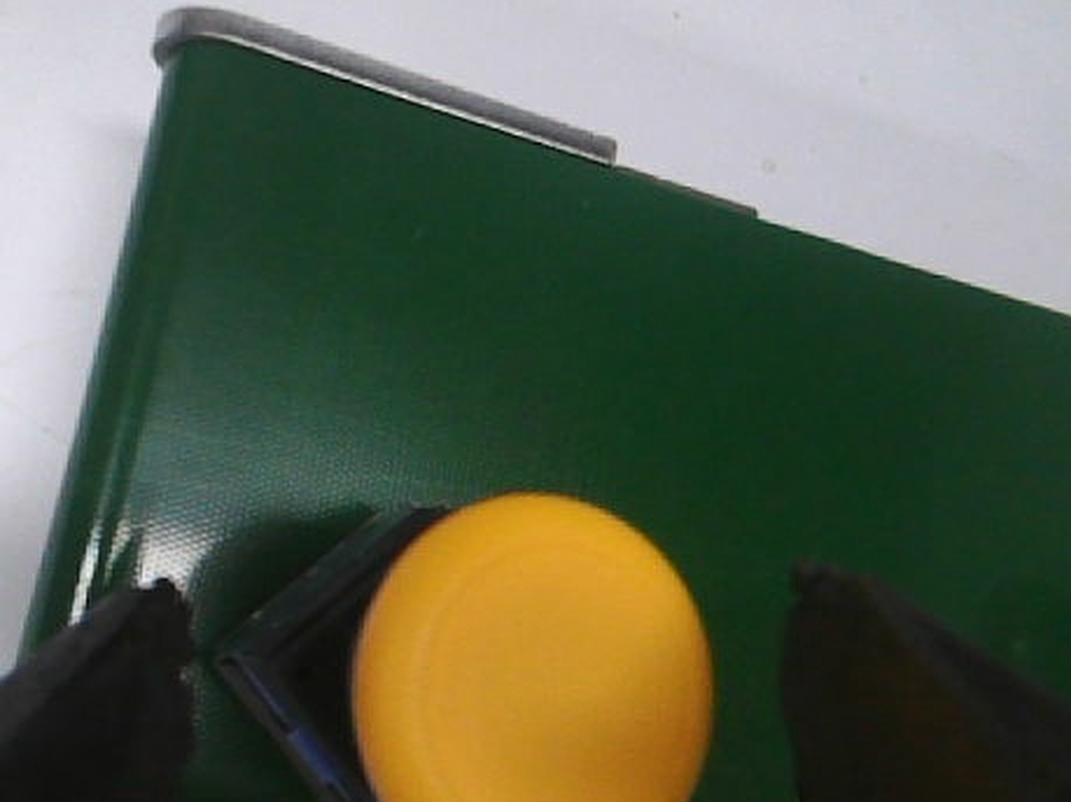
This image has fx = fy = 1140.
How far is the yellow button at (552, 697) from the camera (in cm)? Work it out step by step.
True span ≈ 3.8 cm
Opposite edges: (353, 697), (710, 697)
Span in the image = 710 - 353 = 357 px
Depth = focal length × true span / span in the image = 1140 × 3.8 / 357 = 12.1 cm
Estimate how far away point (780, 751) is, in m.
0.20
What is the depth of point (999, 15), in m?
0.35
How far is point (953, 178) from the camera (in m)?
0.33
